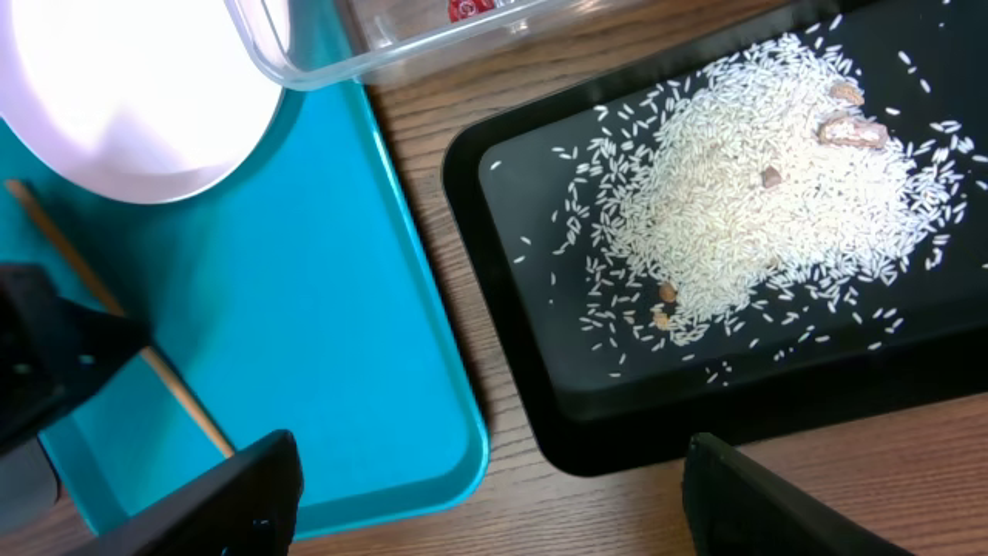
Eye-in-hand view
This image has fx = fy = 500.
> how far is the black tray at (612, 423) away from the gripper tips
213 mm
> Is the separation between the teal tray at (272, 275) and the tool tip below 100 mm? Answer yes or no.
no
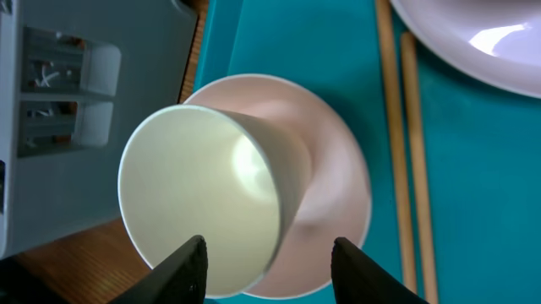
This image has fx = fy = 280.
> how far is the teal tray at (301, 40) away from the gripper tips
128 mm
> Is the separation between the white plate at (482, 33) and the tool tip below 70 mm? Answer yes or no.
no
